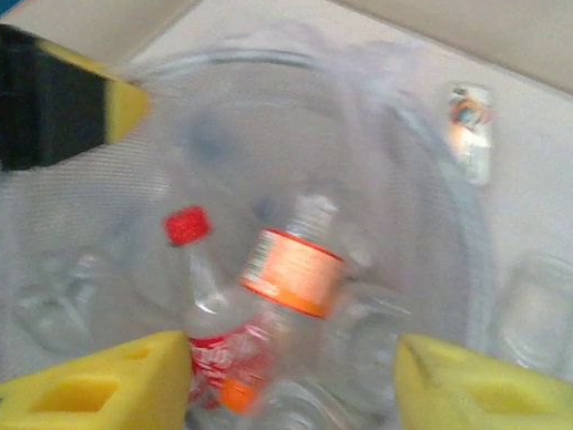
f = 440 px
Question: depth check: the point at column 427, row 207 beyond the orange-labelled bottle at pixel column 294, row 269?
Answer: Nope

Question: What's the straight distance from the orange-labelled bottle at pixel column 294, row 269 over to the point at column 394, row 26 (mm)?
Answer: ~494 millimeters

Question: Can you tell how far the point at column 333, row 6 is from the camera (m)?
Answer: ~0.656 meters

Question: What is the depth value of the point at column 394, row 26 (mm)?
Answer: ~621 millimeters

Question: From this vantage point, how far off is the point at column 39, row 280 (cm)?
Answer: ~24.6 centimeters

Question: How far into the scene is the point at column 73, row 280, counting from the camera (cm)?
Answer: ~25.1 centimeters

